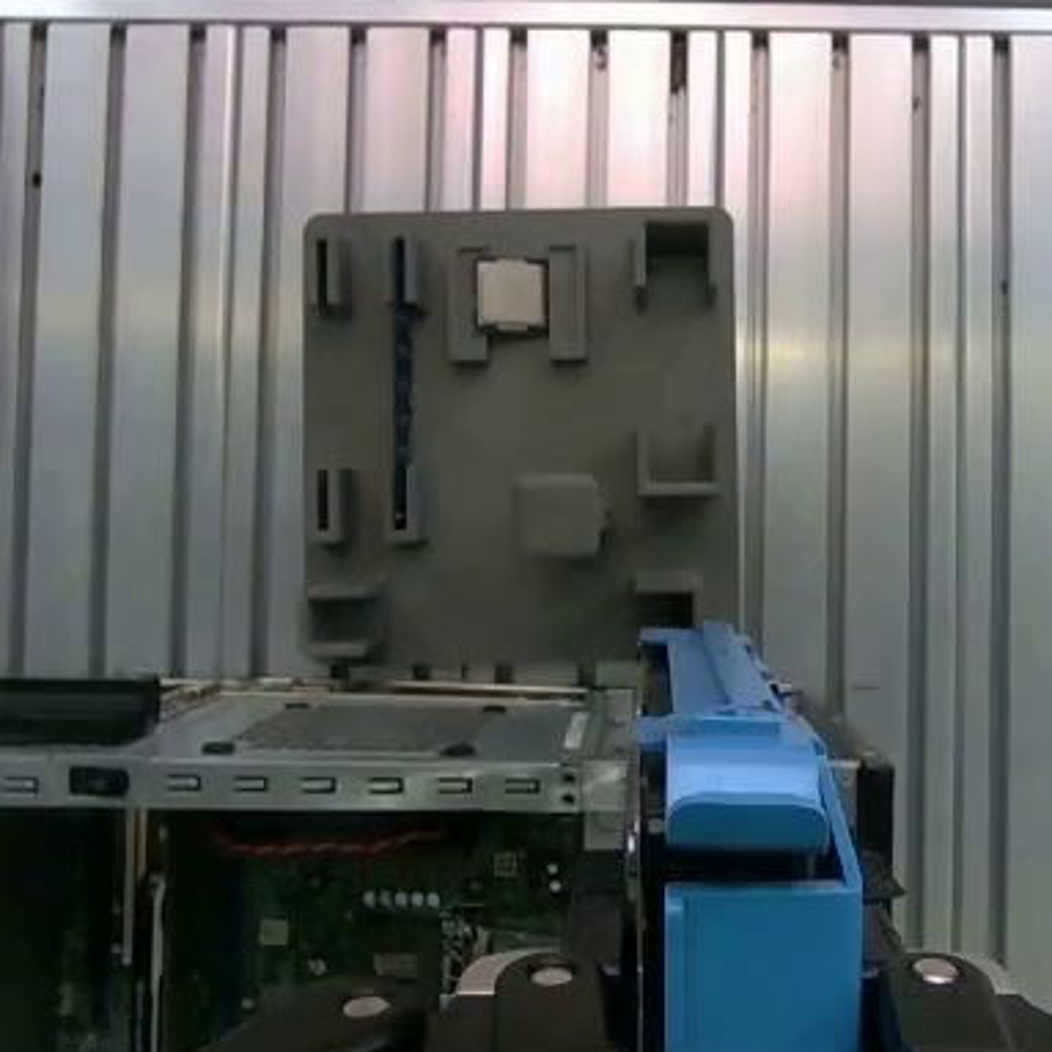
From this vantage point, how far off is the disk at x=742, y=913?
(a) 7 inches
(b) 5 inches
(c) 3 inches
b
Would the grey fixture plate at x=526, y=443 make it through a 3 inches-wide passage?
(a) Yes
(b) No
b
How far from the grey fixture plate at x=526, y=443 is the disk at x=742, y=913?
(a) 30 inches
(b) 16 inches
b
